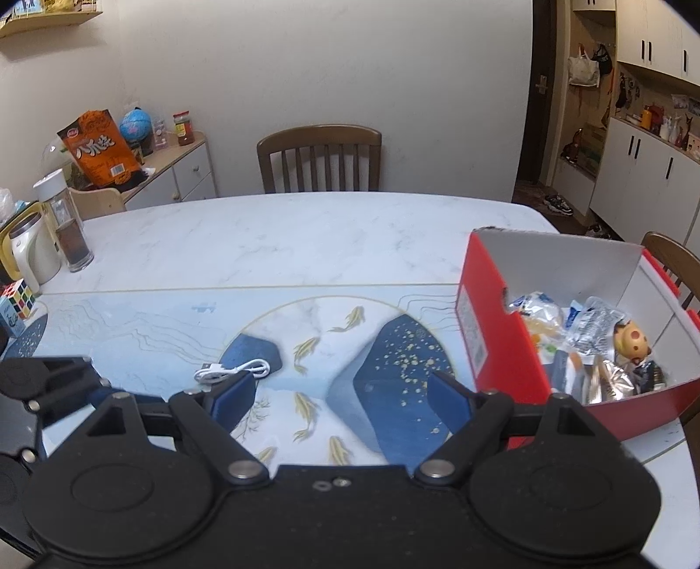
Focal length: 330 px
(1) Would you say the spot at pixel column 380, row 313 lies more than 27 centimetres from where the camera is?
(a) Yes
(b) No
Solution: a
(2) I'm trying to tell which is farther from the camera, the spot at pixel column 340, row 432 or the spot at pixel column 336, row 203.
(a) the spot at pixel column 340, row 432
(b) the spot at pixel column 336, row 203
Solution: b
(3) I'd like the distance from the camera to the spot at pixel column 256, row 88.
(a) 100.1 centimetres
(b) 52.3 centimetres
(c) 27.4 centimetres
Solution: a
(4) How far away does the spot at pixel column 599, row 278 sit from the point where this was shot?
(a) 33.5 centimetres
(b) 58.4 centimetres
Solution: a
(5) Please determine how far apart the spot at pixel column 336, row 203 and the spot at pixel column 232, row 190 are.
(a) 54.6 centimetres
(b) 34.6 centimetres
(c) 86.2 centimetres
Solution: c
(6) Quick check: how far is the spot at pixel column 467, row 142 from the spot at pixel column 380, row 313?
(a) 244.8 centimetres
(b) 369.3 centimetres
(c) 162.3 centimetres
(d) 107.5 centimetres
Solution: d
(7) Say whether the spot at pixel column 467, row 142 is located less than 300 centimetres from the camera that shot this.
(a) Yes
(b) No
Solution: a
